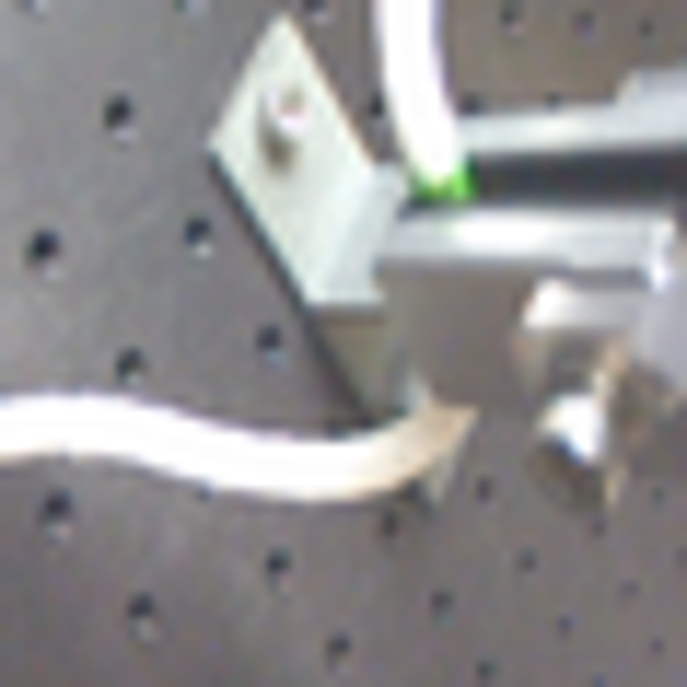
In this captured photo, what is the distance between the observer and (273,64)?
0.241 metres

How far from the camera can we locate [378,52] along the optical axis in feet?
0.876

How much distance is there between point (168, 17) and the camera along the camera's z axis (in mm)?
224

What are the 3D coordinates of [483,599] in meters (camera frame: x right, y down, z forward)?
(0.035, 0.047, 0.300)

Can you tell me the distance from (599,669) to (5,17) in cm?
22.5

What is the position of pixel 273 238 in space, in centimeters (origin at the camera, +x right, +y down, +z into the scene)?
(-1.4, -1.6, 24.2)

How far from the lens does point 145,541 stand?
0.224m

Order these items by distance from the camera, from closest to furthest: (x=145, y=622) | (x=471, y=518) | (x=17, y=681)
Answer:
(x=17, y=681)
(x=145, y=622)
(x=471, y=518)

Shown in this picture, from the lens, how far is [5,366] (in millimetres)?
201

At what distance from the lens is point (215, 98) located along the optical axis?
9.19 inches

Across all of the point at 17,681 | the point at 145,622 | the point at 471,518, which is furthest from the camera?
the point at 471,518

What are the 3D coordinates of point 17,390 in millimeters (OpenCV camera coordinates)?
(-55, 6, 203)

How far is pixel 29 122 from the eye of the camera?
0.203 meters

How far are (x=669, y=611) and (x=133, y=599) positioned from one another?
205 millimetres

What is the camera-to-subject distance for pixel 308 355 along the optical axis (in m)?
0.253

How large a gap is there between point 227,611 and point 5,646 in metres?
0.051

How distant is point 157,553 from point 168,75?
67 millimetres

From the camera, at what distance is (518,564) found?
1.021ft

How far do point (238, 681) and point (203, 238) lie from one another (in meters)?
0.067

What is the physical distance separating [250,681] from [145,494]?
4.1 centimetres

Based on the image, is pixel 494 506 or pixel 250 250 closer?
pixel 250 250

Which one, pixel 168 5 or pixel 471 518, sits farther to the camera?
pixel 471 518
